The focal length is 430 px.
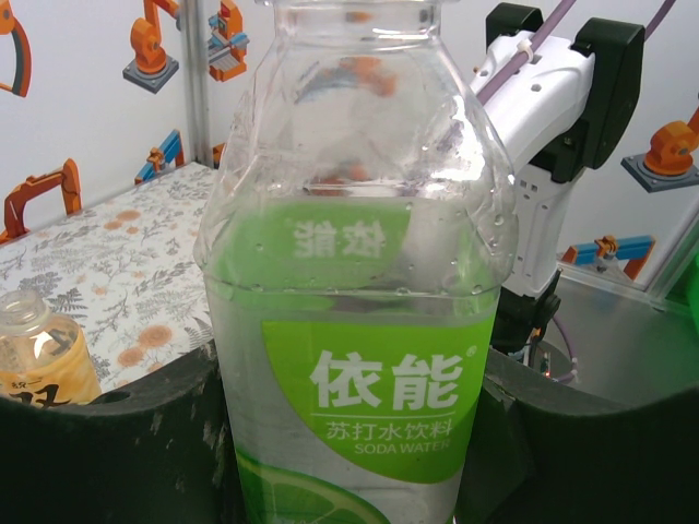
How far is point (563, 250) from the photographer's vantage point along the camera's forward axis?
831 millimetres

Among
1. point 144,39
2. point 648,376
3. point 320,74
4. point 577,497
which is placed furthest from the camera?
point 144,39

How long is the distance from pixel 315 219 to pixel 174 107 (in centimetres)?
101.5

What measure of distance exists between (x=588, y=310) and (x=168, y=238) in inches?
28.73

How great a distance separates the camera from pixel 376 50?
0.267 feet

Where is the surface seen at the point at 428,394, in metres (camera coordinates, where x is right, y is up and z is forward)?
(0.017, -0.026, 0.085)

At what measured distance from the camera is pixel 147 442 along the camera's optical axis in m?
0.066

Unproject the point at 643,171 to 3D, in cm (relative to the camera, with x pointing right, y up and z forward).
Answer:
(49.7, 15.2, 70.5)

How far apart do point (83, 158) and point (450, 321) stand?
2.952ft

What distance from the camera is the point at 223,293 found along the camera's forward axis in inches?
3.20

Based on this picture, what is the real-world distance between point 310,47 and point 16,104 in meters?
0.796

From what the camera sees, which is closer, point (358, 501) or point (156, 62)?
point (358, 501)

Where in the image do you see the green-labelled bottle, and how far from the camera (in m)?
[360,306], 0.078 m

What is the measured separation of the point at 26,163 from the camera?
702 millimetres

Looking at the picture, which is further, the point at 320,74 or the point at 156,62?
the point at 156,62

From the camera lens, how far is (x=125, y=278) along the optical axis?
638 millimetres

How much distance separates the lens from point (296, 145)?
3.12 inches

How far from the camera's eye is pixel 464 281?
3.07 inches
